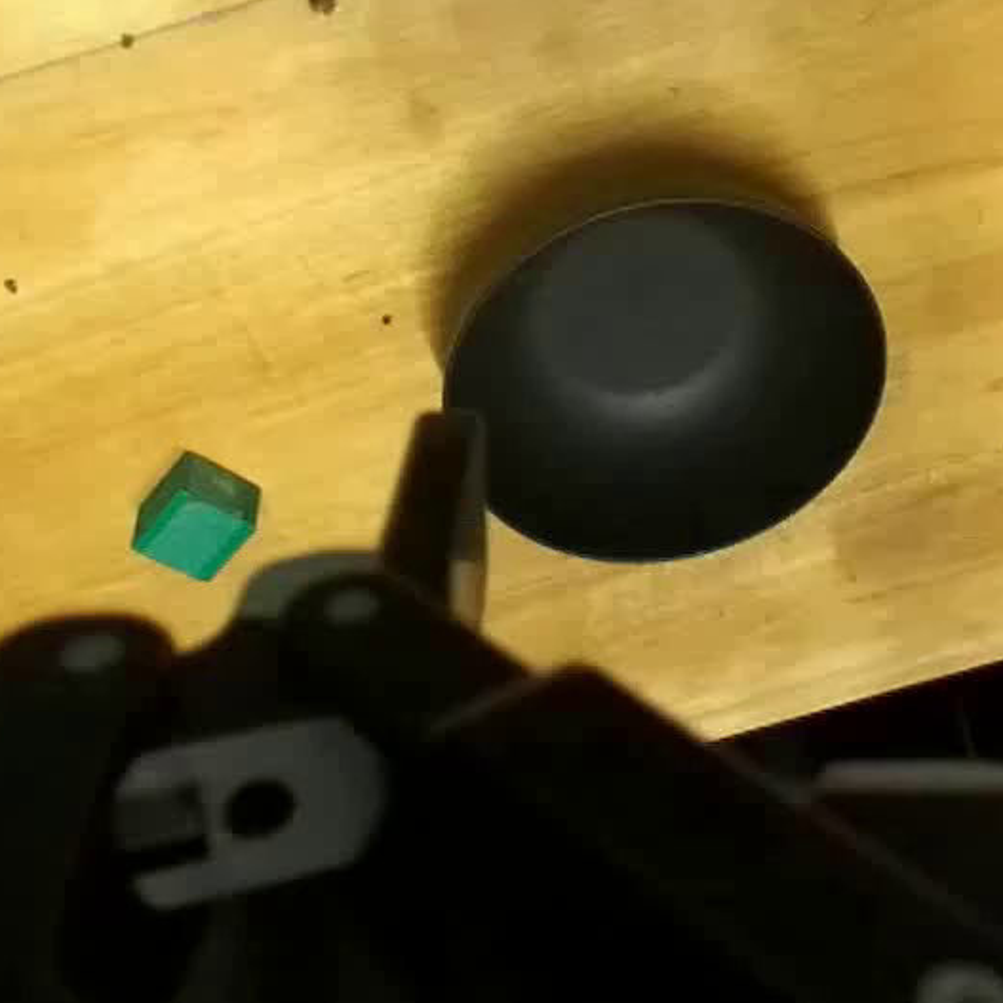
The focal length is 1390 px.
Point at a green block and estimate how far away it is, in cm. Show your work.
Pixel: (202, 503)
Edges: (171, 568), (222, 468)
Span in pixels = sqrt((222 - 171)^2 + (568 - 468)^2) = 112 px
Actual span: about 4.8 cm
Distance from the camera = focal length * actual span / span in pixels = 1390 * 4.8 / 112 = 59.6 cm
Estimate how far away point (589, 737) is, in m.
0.09
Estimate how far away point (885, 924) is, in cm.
7.5
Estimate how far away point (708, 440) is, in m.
0.61
